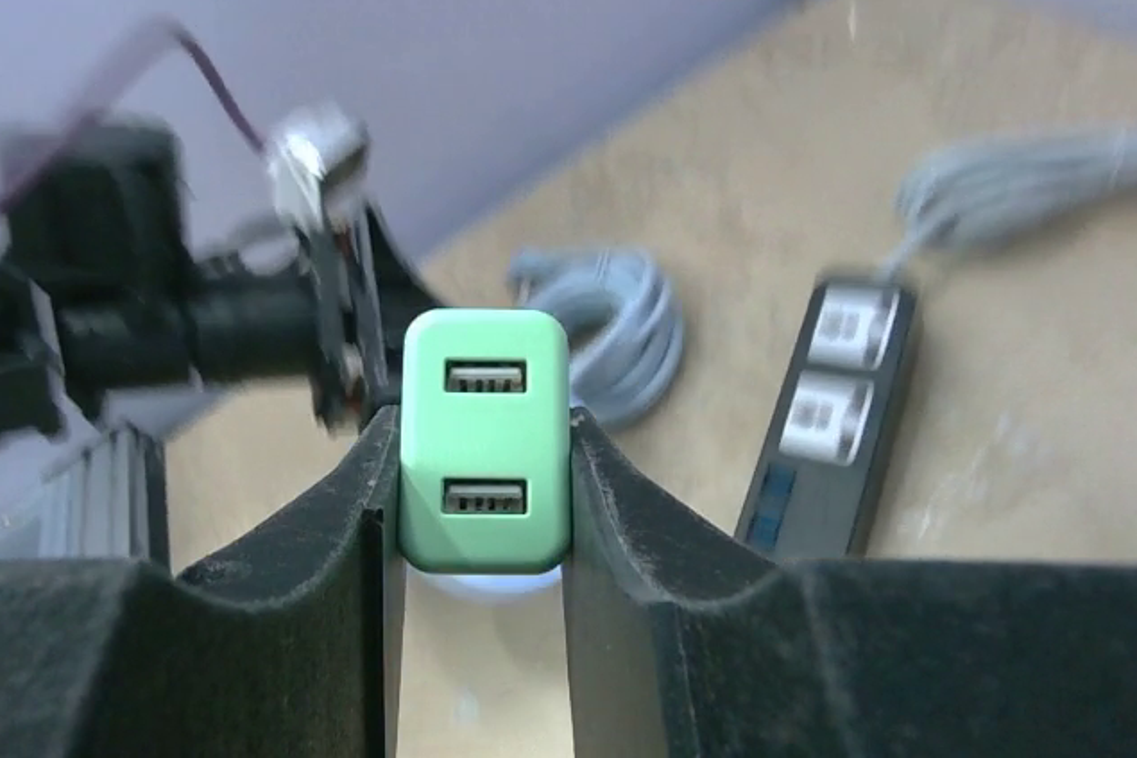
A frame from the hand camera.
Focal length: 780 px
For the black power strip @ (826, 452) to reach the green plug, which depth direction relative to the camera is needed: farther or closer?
Closer
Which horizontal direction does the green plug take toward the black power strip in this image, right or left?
Right
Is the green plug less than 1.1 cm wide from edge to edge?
No
